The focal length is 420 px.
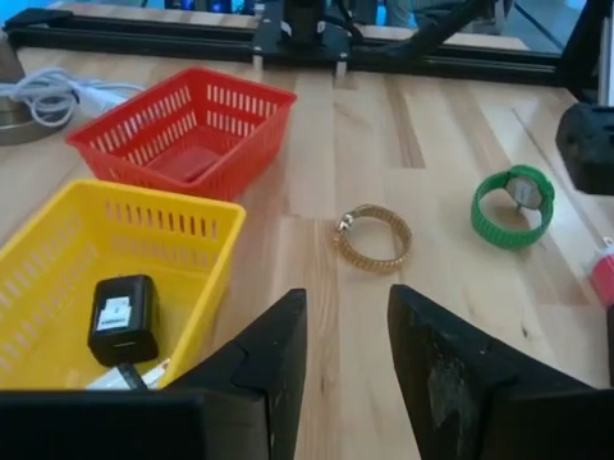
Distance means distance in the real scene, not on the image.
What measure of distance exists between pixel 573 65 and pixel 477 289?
1.368ft

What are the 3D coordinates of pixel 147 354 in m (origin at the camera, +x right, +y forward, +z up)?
(-0.087, 0.227, -0.069)

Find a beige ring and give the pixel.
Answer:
[374, 239]

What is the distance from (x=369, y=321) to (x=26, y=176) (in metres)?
0.30

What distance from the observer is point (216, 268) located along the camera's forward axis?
215mm

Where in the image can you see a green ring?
(513,203)

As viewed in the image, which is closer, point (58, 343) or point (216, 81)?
point (58, 343)

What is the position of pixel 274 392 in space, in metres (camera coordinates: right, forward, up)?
(-0.005, 0.060, -0.024)

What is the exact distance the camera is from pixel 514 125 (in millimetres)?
464

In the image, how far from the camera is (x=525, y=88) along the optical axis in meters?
0.54

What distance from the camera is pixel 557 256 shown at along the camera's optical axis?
0.32m

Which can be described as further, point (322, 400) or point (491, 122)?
point (491, 122)

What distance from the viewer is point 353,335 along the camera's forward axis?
0.26 m

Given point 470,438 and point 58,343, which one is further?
point 58,343

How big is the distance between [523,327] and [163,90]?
33.8 cm

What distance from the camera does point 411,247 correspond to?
0.30 meters

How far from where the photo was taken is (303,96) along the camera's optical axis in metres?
0.48

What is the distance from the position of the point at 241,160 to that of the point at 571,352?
0.26m

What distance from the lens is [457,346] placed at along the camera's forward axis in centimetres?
7.0
